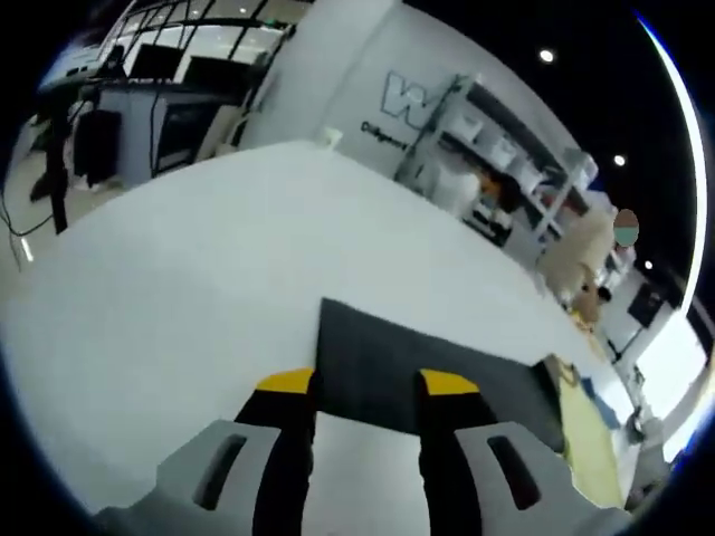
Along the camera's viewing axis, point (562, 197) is 1741 mm out.
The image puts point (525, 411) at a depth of 184 mm.
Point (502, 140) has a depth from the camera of 1652 mm.
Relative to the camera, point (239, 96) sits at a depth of 1550 mm.
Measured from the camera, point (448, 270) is 387 mm away.
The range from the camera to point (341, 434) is 109 mm.
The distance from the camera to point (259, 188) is 295 mm.
